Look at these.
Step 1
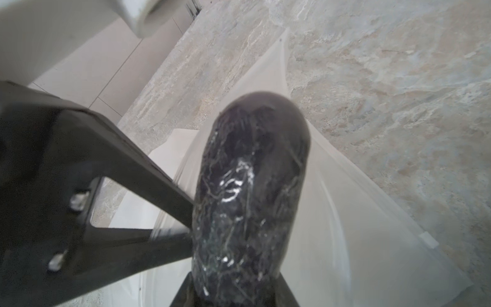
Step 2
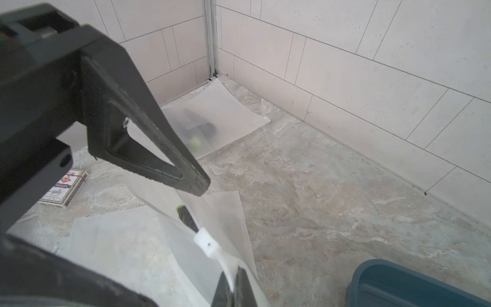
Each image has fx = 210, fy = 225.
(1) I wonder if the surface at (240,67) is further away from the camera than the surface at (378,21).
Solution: yes
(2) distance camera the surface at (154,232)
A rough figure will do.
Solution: 41 centimeters
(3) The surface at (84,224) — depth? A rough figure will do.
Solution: 41 centimeters
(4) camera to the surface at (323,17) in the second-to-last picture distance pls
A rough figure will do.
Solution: 38 centimeters
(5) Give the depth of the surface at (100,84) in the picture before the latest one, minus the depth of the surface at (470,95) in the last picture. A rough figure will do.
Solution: 14 centimeters
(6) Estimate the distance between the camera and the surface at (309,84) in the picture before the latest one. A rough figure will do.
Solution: 32 centimeters
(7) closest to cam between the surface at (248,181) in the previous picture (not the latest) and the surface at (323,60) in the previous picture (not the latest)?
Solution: the surface at (248,181) in the previous picture (not the latest)
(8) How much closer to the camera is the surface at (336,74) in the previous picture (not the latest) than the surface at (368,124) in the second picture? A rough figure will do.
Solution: 21 centimeters
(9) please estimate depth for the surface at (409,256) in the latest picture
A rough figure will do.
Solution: 40 centimeters
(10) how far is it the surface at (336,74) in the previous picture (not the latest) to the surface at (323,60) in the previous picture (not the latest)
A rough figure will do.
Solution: 4 centimeters
